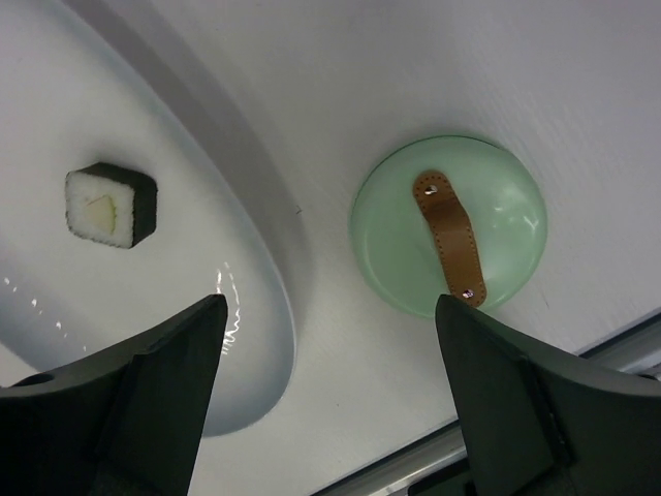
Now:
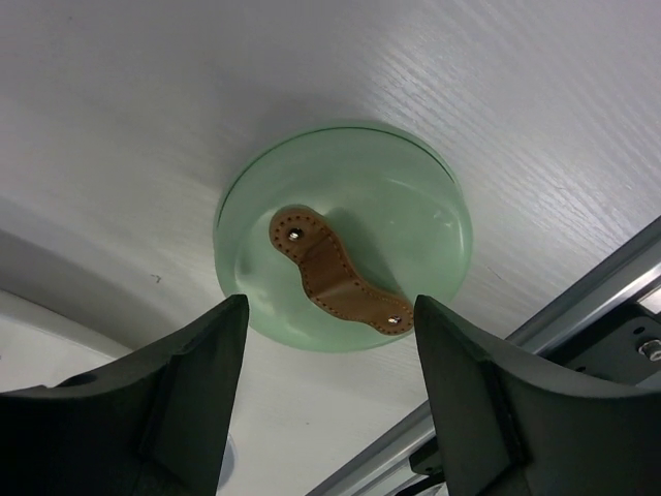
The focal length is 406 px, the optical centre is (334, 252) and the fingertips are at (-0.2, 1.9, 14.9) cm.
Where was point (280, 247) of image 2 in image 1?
[416, 196]
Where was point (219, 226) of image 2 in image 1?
[371, 177]
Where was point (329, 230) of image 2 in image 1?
[455, 195]
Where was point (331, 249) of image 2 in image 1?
[454, 206]
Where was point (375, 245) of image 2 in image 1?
[478, 222]
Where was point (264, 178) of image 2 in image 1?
[422, 149]
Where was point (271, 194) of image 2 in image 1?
[422, 160]
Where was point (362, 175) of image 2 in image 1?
[488, 166]
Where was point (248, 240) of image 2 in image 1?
[394, 185]
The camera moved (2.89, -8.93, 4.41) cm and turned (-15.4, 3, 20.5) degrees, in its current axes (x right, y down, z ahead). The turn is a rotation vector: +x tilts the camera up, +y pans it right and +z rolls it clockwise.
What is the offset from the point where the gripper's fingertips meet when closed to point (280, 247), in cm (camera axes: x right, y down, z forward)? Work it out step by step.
Same point in image 1: (416, 196)
Lens distortion: small
Without the rotation = (416, 196) rotated by (15.4, -3, -20.5) degrees = (353, 57)
Parallax in y = 57 - 247 = -190 px
Pixels from centre = 57 - 252 = -195 px
Depth = (focal length × move down - pixels from centre × move ahead) / parallax = (406 × (-8.93) - (-195) × 4.41) / (-190) = (-3625.58 - (-859.95)) / (-190) = -2765.63 / (-190) = 14.6 cm
Right of the camera = (x - centre x) × depth / focal length = (280 - 334) × 14.6 / 406 = -1.9 cm
Down from the camera = (y - centre y) × depth / focal length = (247 - 252) × 14.6 / 406 = -0.2 cm
From the fingertips = (right, down, depth) - fingertips = (-1.9, -0.2, 14.6) - (-0.2, 1.9, 14.9) = (-1.7, -2.1, -0.3) cm
Between the fingers? maybe
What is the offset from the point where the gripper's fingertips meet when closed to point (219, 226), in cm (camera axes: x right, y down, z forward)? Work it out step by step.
Same point in image 1: (371, 177)
Lens distortion: small
Without the rotation = (371, 177) rotated by (15.4, -3, -20.5) degrees = (301, 52)
Parallax in y = 52 - 226 = -174 px
Pixels from centre = 52 - 252 = -200 px
Depth = (focal length × move down - pixels from centre × move ahead) / parallax = (406 × (-8.93) - (-200) × 4.41) / (-174) = (-3625.58 - (-882)) / (-174) = -2743.58 / (-174) = 15.8 cm
Right of the camera = (x - centre x) × depth / focal length = (219 - 334) × 15.8 / 406 = -4.5 cm
Down from the camera = (y - centre y) × depth / focal length = (226 - 252) × 15.8 / 406 = -1.0 cm
From the fingertips = (right, down, depth) - fingertips = (-4.5, -1.0, 15.8) - (-0.2, 1.9, 14.9) = (-4.3, -2.9, 0.9) cm
Between the fingers? no
